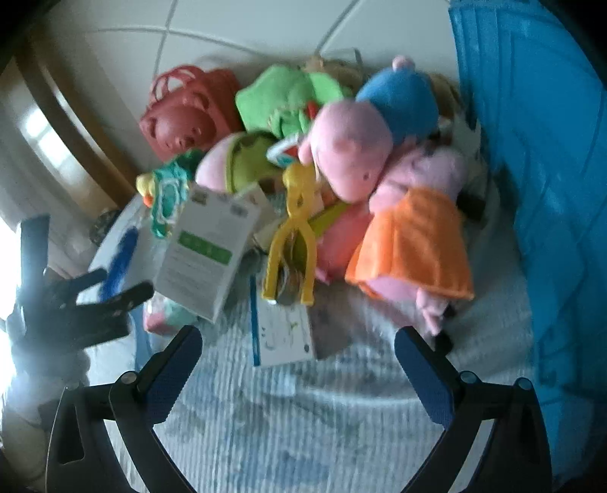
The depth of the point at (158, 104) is seventeen inches.
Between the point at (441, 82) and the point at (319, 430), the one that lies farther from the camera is the point at (441, 82).
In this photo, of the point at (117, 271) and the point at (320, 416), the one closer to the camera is the point at (320, 416).
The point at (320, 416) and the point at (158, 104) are twenty-eight inches apart.
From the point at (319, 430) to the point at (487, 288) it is nine inches.
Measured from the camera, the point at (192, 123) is eighteen inches away.
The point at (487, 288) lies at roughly eight inches from the camera.
